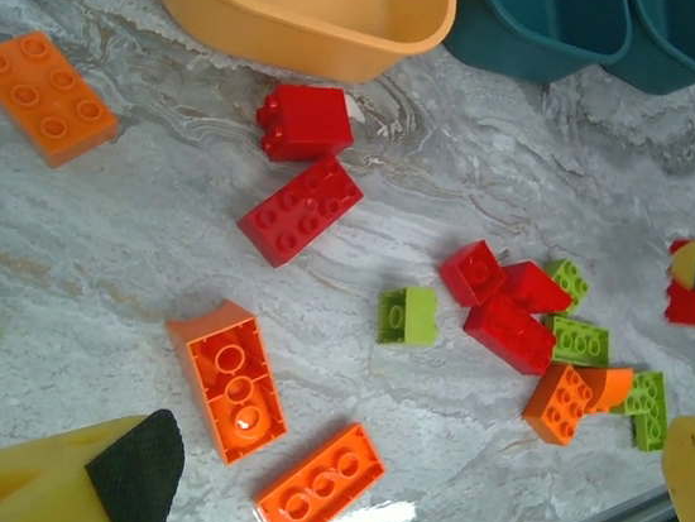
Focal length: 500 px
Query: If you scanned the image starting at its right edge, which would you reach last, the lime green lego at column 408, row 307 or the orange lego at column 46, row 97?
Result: The orange lego
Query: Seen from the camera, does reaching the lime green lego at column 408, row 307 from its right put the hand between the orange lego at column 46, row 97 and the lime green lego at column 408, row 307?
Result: No
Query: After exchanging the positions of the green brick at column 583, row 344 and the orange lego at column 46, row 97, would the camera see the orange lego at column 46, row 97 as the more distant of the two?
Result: Yes
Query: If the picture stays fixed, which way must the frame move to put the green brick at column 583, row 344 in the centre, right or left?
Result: Right
